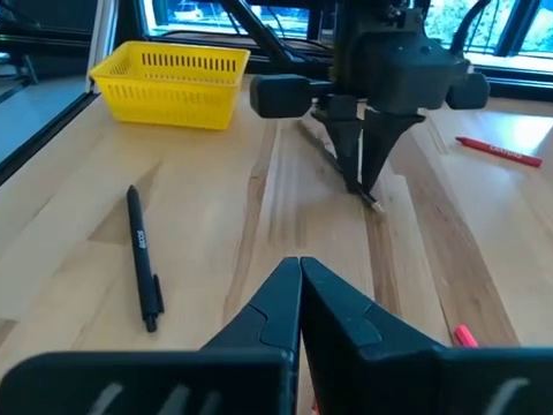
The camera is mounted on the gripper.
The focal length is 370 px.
Calculate the distance from the surface at [89, 173] to the surface at [190, 271]. (Unit: centimeters)
Answer:
15.4cm.
How far into the scene is the surface at [283, 202], counting from the camera, in centimeters?
Answer:
32.5cm.
Straight-line distance, the surface at [212, 243] to the surface at [9, 161], in centimeters?
Answer:
22.0cm.
Give me the range from the camera to the surface at [190, 271]. (Unit: centimeters)
Answer:
26.0cm.
Please tell me the depth of the surface at [9, 161] as seen from the camera. (Unit: centimeters)
Answer:
34.0cm.
Give me the range from the camera to the surface at [160, 241]. (Unit: centimeters)
Answer:
27.9cm.
What's the camera depth reading for the surface at [89, 173], in centimeters?
Answer:
33.6cm.
